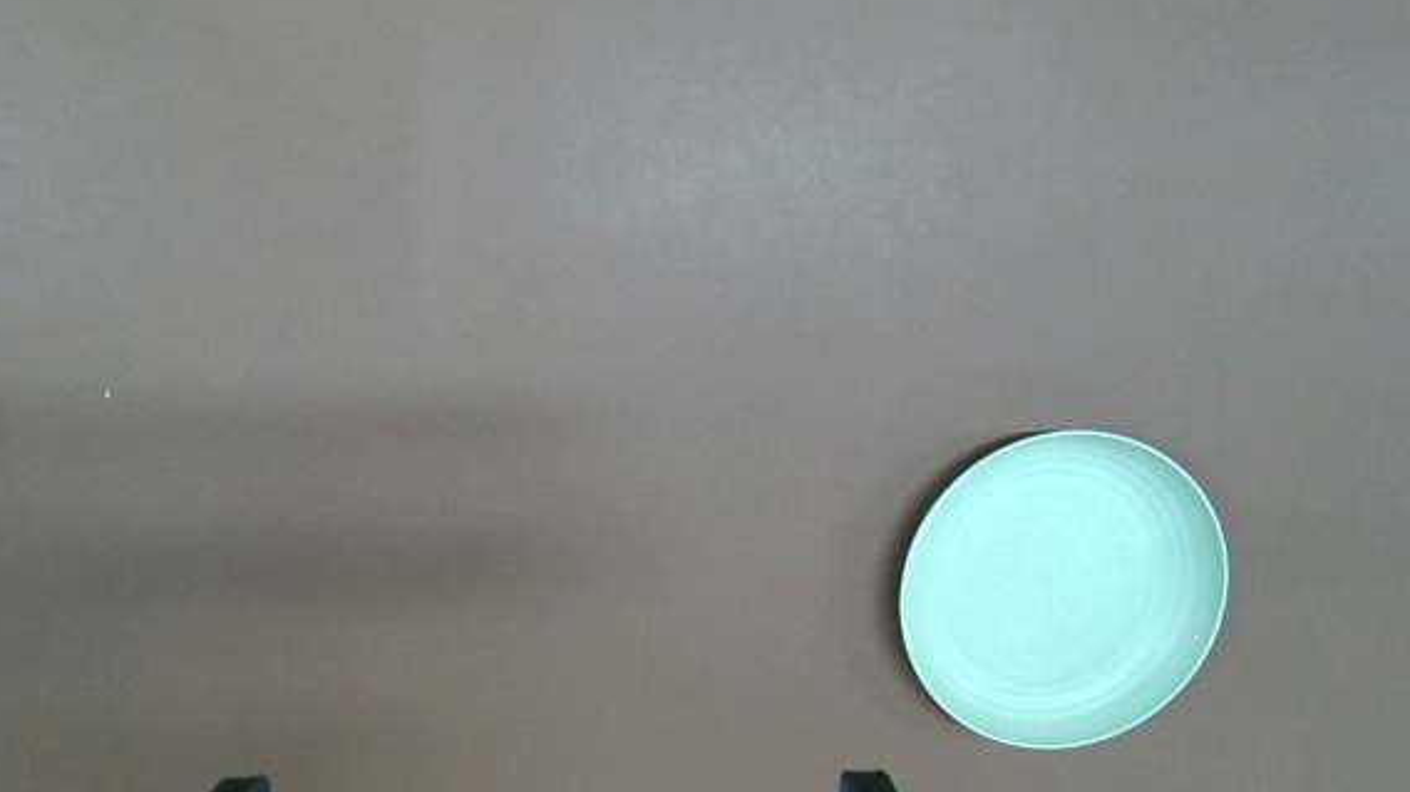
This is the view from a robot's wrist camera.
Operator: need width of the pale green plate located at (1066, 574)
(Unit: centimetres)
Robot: 22.5
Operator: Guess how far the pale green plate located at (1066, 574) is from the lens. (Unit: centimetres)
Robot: 65.5
